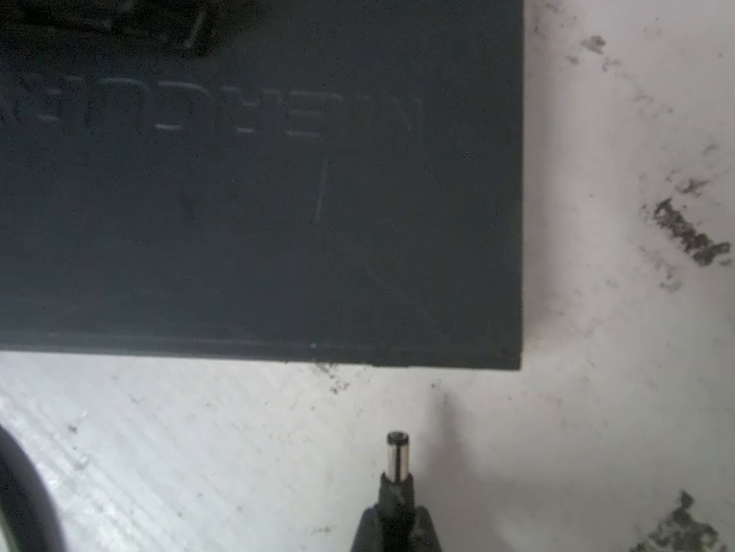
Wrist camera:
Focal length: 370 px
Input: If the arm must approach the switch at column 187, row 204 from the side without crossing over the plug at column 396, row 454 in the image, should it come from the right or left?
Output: left
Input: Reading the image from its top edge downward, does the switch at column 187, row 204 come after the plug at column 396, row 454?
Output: no
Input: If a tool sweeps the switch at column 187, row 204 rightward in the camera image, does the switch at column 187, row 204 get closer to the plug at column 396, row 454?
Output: yes
